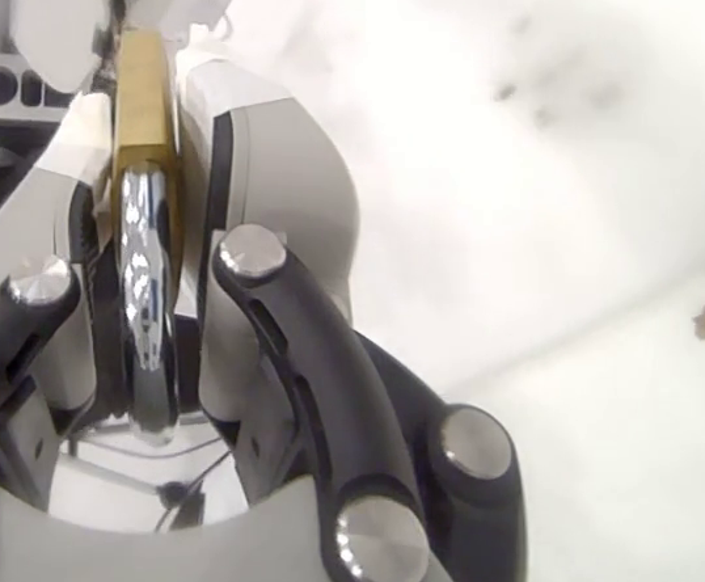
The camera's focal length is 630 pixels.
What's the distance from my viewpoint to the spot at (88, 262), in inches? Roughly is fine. 3 inches
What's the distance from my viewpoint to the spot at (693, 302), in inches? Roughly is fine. 10 inches
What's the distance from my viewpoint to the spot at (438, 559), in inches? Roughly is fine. 3 inches
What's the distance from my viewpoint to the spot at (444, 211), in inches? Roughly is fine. 13 inches
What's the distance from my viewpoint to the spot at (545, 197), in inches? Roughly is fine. 12 inches
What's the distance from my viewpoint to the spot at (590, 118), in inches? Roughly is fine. 11 inches
